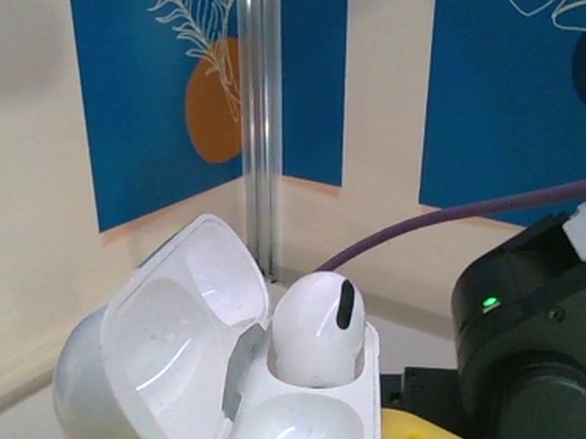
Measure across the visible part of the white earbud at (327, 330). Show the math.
Real size ≈ 1.4 cm
Edge pixels: (271, 330), (364, 330)
Size in pixels = 364 - 271 = 93 px
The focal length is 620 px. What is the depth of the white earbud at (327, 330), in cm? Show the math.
Depth = focal length × real size / size in pixels = 620 × 1.4 / 93 = 9.3 cm
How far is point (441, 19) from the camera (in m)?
0.680
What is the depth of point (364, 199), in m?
0.812
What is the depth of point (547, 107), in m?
0.641
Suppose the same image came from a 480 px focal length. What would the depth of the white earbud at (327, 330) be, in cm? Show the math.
Depth = focal length × real size / size in pixels = 480 × 1.4 / 93 = 7.2 cm
